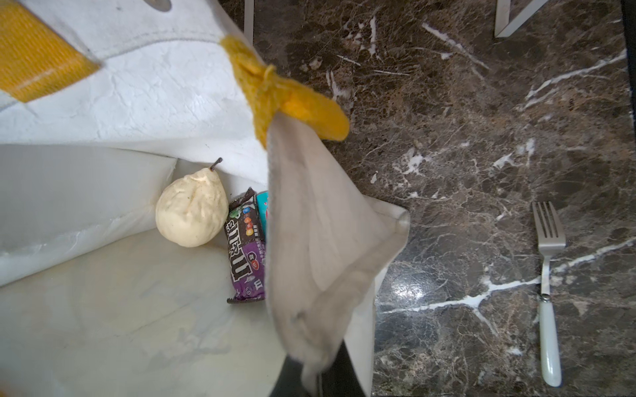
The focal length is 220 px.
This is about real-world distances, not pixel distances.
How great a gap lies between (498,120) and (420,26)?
12.9 centimetres

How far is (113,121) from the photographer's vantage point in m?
0.13

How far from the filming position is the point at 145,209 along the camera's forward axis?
24.8 cm

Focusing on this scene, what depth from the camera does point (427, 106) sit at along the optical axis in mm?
252

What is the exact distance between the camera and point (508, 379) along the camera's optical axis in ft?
0.83

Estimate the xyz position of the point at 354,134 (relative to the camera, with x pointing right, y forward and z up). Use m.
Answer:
(0.044, 0.267, 0.070)

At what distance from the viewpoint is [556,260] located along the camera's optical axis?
23.8 cm

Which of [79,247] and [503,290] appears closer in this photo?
[79,247]

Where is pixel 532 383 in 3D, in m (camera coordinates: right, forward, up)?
(0.241, 0.249, -0.197)

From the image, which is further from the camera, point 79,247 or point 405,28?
point 405,28

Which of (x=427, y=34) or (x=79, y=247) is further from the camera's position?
(x=427, y=34)

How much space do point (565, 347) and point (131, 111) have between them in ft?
1.44

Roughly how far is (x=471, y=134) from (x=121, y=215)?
37.9 centimetres

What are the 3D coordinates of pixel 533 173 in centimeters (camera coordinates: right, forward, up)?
(23.1, 23.7, 2.3)

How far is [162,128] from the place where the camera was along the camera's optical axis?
13.4cm

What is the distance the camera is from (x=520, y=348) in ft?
0.82

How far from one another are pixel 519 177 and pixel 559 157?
0.04m

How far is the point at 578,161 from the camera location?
22.9 centimetres

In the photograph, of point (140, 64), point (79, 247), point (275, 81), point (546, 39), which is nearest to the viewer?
point (275, 81)

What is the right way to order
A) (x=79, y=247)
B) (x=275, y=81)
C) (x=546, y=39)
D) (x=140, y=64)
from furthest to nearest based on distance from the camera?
(x=546, y=39) → (x=79, y=247) → (x=140, y=64) → (x=275, y=81)

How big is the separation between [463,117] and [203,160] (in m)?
0.30

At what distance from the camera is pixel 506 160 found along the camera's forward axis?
24.1 cm

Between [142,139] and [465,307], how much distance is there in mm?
344
